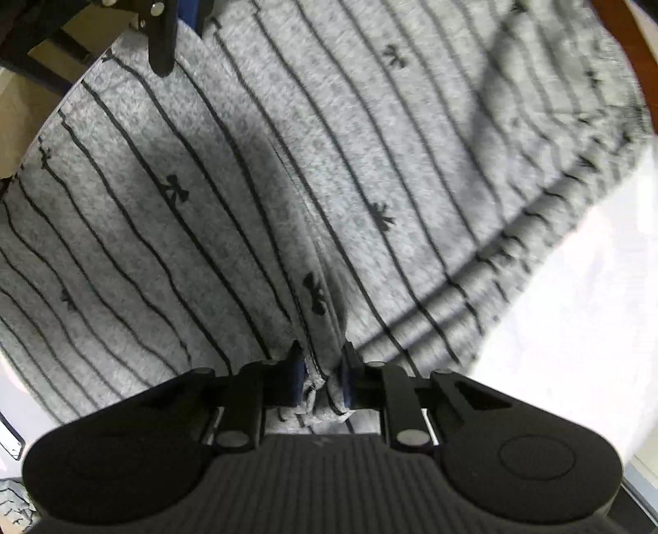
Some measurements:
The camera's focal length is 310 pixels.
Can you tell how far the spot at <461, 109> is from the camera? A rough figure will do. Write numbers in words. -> seventeen centimetres
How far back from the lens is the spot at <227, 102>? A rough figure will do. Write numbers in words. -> thirteen centimetres
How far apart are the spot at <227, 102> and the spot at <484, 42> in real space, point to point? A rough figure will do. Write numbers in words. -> eighteen centimetres
